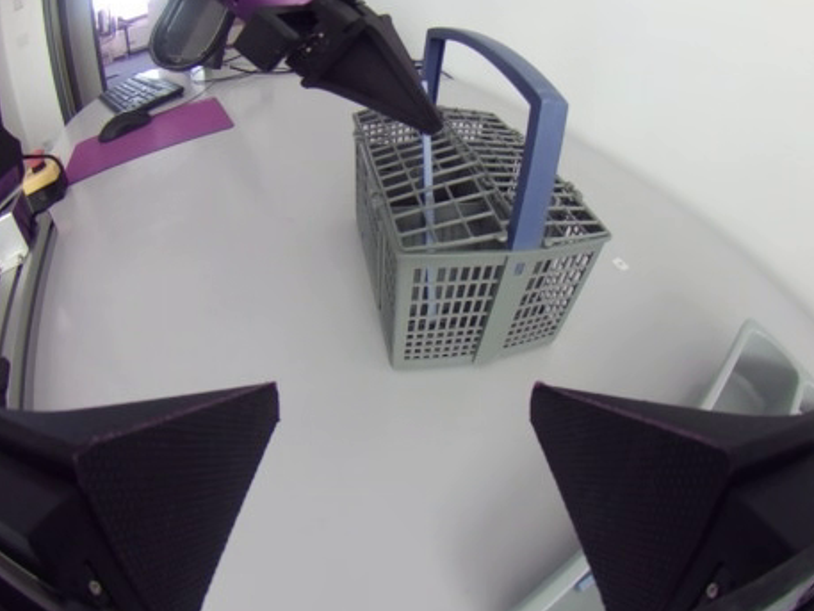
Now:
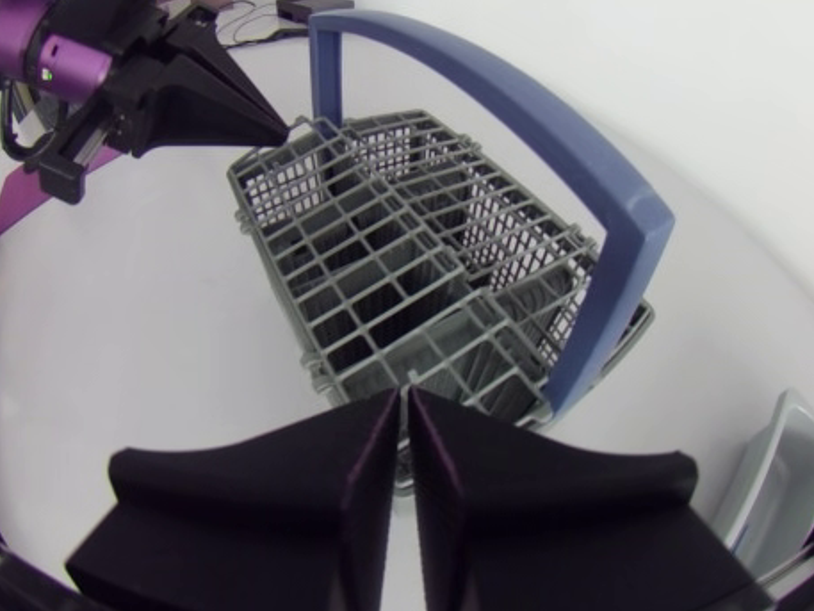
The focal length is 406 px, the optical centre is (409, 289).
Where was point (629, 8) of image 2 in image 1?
[626, 57]
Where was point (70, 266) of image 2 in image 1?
[154, 205]
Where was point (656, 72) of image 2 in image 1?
[646, 109]
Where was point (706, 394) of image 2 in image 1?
[680, 332]
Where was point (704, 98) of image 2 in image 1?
[684, 128]
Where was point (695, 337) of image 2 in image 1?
[670, 295]
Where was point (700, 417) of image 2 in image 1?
[677, 347]
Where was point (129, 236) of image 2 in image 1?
[213, 189]
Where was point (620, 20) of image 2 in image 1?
[619, 67]
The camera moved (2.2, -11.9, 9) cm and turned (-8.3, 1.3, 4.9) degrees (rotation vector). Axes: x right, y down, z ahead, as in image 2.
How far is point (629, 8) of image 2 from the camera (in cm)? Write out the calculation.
Same point in image 1: (626, 57)
Lens distortion: too large to triangulate
Estimated depth ~ 39.2 cm
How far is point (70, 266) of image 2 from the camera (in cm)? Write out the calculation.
Same point in image 1: (154, 205)
Lens distortion: too large to triangulate
Estimated depth ~ 33.7 cm
